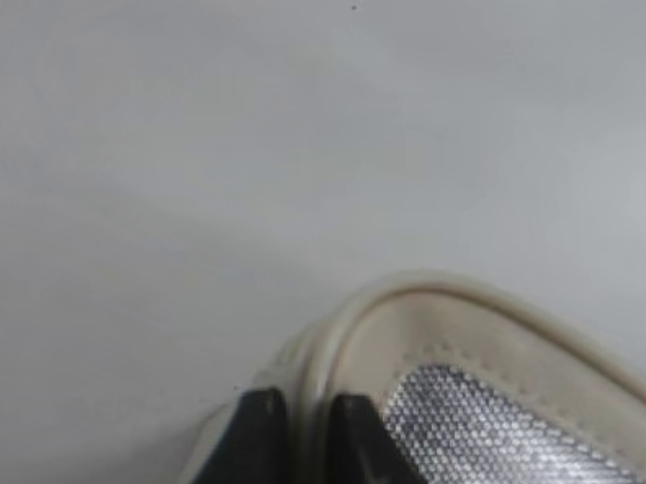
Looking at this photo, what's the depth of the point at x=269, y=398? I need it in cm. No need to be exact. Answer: 11 centimeters
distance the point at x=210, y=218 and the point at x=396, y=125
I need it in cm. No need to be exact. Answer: 7 centimeters
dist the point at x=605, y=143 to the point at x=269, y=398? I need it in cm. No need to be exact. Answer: 22 centimeters
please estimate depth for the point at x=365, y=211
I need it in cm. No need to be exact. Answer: 27 centimeters
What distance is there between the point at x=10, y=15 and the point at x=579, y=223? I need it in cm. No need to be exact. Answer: 21 centimeters
